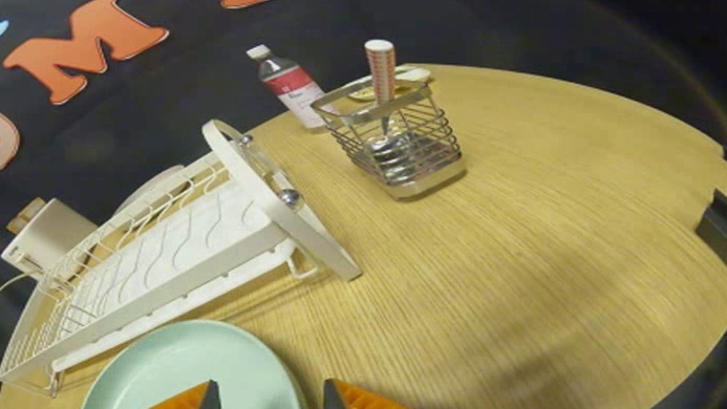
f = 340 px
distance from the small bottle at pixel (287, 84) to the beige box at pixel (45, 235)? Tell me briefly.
Around 0.527 meters.
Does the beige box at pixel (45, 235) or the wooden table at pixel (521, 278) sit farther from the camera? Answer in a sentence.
I'd go with the beige box.
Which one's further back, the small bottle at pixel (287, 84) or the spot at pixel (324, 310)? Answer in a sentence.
The small bottle at pixel (287, 84) is the farther one.
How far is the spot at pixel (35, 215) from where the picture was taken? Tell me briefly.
Somewhere near 0.444 meters.
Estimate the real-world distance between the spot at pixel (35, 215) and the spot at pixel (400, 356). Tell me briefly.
Looks like 0.711 meters.
